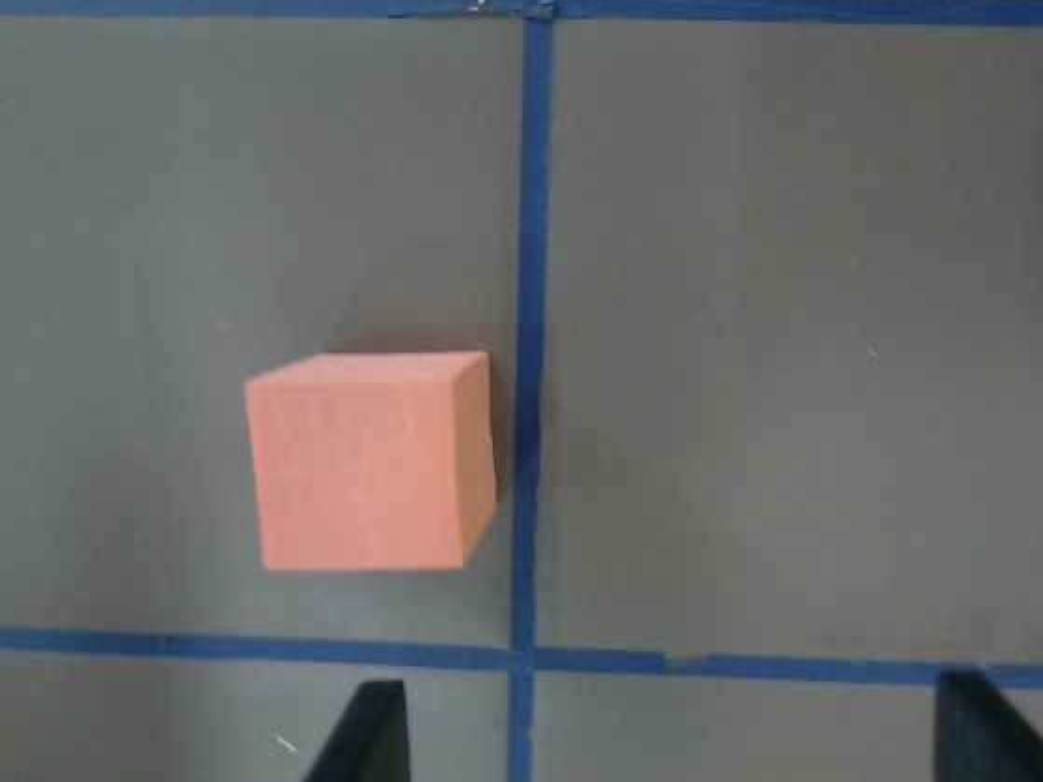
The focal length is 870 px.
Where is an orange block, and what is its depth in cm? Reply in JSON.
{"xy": [370, 443], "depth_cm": 25.2}
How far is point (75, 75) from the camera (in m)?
0.29
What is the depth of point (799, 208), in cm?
29.3
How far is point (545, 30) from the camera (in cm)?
28.5
